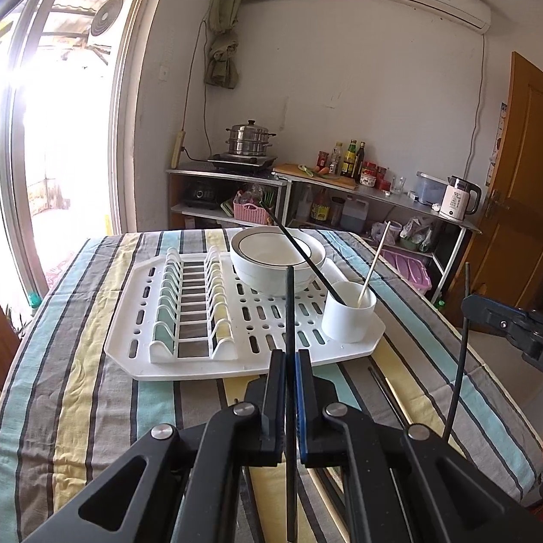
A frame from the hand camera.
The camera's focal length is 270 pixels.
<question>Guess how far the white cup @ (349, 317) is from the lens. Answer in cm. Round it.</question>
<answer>34 centimetres</answer>
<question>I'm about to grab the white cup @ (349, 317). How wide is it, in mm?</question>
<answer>65 millimetres</answer>
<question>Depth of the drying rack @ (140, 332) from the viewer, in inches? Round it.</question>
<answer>12 inches</answer>
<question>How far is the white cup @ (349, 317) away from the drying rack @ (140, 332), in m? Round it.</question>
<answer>0.28 metres</answer>
